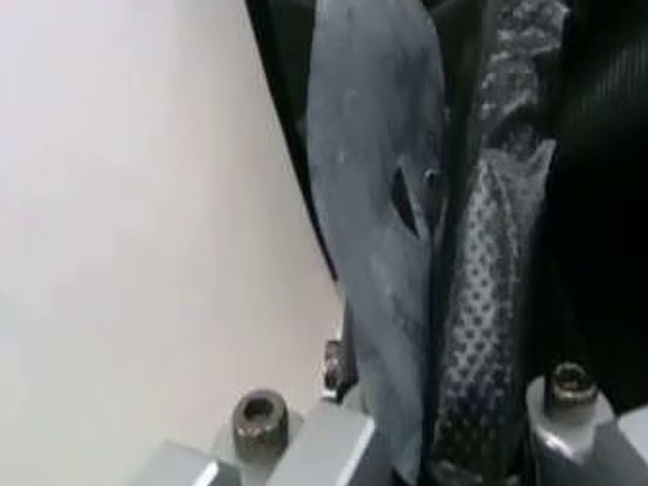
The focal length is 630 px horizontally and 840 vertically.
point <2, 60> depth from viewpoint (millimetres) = 349
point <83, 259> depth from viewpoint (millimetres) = 398
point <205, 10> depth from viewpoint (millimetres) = 385
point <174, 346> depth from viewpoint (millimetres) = 442
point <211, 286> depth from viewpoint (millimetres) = 441
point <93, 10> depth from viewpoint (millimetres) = 359
